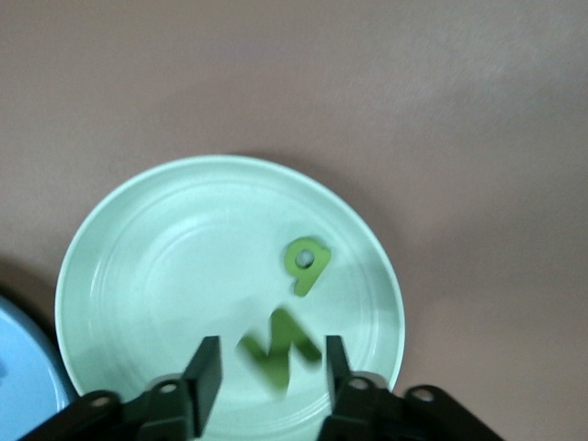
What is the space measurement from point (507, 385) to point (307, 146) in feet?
0.681

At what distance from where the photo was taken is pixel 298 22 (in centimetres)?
20.4

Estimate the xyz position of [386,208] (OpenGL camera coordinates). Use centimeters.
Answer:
(5.6, 0.9, -22.0)

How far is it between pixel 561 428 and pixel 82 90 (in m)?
0.386

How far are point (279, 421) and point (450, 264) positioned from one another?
0.509ft

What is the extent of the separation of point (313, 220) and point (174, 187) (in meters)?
0.087

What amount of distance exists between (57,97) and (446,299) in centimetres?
27.9

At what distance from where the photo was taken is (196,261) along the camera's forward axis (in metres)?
0.232

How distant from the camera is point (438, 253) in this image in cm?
22.3

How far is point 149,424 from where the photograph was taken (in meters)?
0.090

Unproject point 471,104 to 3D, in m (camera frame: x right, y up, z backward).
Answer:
(0.103, 0.069, -0.207)

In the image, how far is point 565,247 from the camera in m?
0.216

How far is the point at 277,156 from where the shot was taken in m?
0.219

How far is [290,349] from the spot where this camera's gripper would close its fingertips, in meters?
0.079

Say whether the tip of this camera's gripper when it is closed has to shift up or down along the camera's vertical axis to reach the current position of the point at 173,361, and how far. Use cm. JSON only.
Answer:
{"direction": "down", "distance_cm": 3.7}

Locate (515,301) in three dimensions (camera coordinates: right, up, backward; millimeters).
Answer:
(140, -51, -225)

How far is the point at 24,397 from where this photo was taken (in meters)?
0.256

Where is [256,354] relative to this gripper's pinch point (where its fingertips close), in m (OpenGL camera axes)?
(-0.016, -0.029, -0.074)

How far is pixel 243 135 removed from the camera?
8.57 inches

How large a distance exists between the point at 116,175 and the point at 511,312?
269 millimetres

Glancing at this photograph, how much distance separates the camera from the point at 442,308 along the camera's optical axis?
229mm

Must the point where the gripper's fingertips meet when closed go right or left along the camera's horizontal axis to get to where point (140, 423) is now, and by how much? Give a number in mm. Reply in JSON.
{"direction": "left", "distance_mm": 34}
